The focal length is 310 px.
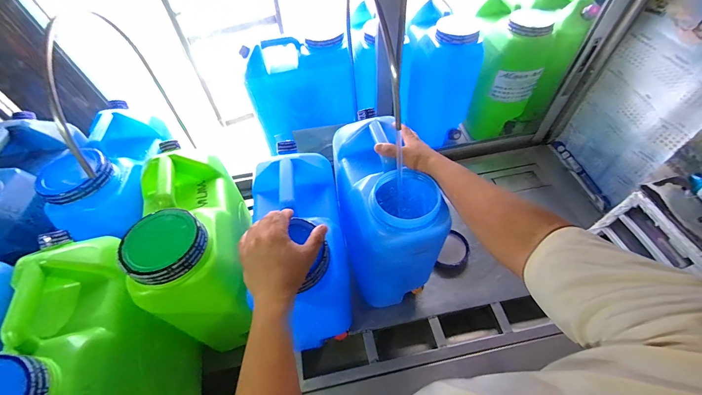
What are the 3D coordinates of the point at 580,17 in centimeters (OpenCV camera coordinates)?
(66.3, -52.0, 89.7)

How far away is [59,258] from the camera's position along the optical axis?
481mm

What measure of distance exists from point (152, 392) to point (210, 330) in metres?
0.131

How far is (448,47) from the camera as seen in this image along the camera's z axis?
0.857 metres

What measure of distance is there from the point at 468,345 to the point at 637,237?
1.479 ft

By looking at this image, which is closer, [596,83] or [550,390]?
[550,390]

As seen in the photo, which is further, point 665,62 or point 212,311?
point 665,62

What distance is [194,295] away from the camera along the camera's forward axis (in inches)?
20.32

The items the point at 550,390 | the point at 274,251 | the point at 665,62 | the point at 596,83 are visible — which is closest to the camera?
the point at 550,390

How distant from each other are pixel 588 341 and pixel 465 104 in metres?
0.907

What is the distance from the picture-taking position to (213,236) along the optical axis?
1.711ft

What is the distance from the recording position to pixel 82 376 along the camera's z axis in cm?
41.9

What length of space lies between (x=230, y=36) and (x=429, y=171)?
1.021 metres

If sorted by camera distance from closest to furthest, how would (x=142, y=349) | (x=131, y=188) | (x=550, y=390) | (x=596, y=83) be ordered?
(x=550, y=390) → (x=142, y=349) → (x=131, y=188) → (x=596, y=83)

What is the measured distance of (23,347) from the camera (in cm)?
42.0

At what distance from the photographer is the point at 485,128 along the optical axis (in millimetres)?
1111

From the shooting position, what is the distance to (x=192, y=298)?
1.704ft

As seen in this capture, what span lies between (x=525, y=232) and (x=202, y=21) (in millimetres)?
1204

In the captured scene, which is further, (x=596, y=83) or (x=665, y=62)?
(x=596, y=83)

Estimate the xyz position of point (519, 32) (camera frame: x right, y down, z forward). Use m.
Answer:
(0.457, -0.447, 0.843)

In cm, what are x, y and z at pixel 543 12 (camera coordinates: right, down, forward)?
(59.1, -56.8, 95.7)

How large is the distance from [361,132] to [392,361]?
21.32 inches

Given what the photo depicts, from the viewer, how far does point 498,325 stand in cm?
78.3
